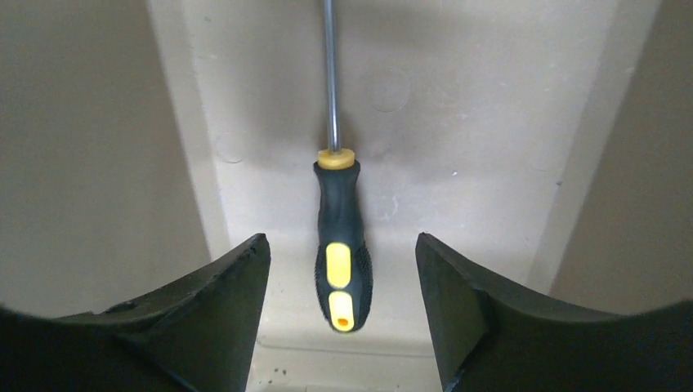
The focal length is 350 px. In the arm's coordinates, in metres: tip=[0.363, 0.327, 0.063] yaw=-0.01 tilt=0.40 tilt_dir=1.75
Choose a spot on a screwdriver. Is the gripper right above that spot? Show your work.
Screwdriver: pixel (342, 265)
Going straight down, the gripper lands at: (346, 221)
Gap right in the image ≈ -0.002 m
Gap up in the image ≈ -0.021 m
Image right, in the arm's axes = (cos(yaw), sin(yaw)) = (cos(-0.01), sin(-0.01)) = (1.000, -0.010)
Image up, in the arm's axes = (-sin(yaw), cos(yaw)) = (0.010, 1.000)
Move = gap right * image right + gap up * image up = -0.002 * (1.000, -0.010) + (-0.021) * (0.010, 1.000) = (-0.002, -0.021) m
Goal = tip + move = (0.363, 0.327) + (-0.002, -0.021) = (0.361, 0.306) m
Length of the move = sqrt((-0.002)^2 + (-0.021)^2) = 0.021 m
Lined up (within 0.02 m)? 0.021 >= 0.02, so no
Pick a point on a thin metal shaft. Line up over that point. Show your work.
Thin metal shaft: pixel (330, 40)
Going straight down, the gripper lands at: (346, 221)
Gap right in the image ≈ -0.008 m
Gap up in the image ≈ 0.076 m
Image right, in the arm's axes = (cos(yaw), sin(yaw)) = (cos(-0.01), sin(-0.01)) = (1.000, -0.010)
Image up, in the arm's axes = (-sin(yaw), cos(yaw)) = (0.010, 1.000)
Move = gap right * image right + gap up * image up = -0.008 * (1.000, -0.010) + 0.076 * (0.010, 1.000) = (-0.007, 0.076) m
Goal = tip + move = (0.363, 0.327) + (-0.007, 0.076) = (0.356, 0.403) m
Length of the move = sqrt((-0.007)^2 + 0.076^2) = 0.076 m
Lined up before moving (within 0.02 m)? 0.076 >= 0.02, so no
